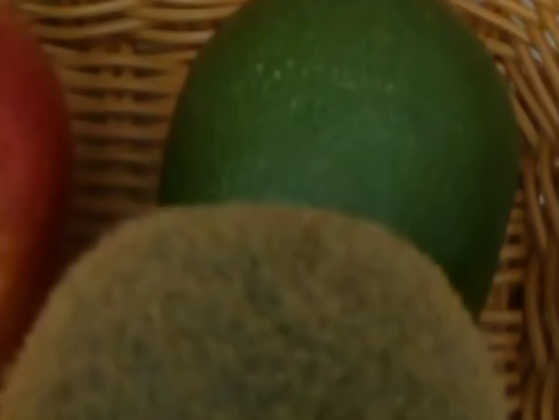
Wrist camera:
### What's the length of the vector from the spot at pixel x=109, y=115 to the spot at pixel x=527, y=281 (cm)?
8.7 cm

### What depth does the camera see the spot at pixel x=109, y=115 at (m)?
0.214 m

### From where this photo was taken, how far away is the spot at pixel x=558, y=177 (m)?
0.208 m

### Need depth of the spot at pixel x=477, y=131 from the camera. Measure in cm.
16.8 cm

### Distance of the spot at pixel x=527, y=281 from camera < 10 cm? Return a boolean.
False

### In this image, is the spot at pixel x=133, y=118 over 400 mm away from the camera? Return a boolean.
False

